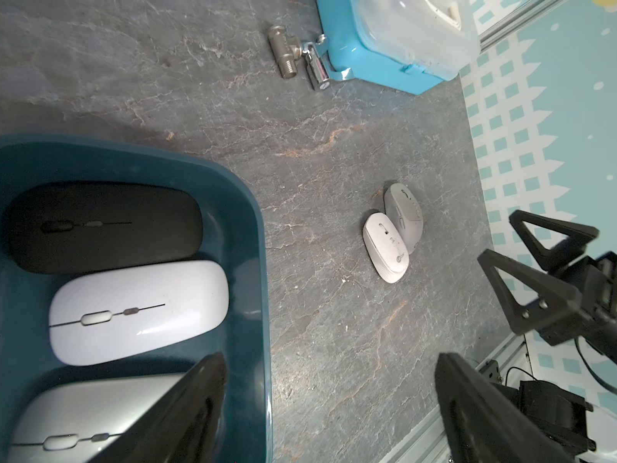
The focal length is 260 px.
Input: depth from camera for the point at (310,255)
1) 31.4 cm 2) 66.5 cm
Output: 1
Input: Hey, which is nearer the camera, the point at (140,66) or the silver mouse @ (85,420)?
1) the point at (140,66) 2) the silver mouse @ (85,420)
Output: 2
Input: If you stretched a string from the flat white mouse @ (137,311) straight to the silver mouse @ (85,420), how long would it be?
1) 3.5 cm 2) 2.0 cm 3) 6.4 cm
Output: 3
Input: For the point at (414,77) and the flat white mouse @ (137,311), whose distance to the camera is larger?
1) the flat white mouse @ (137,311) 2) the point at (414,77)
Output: 2
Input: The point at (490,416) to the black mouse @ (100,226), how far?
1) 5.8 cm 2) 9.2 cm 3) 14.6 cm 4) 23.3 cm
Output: 4
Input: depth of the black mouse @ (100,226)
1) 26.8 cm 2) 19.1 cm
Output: 2
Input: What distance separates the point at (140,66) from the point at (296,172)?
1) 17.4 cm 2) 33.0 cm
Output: 1
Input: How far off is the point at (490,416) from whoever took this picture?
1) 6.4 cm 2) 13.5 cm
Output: 1
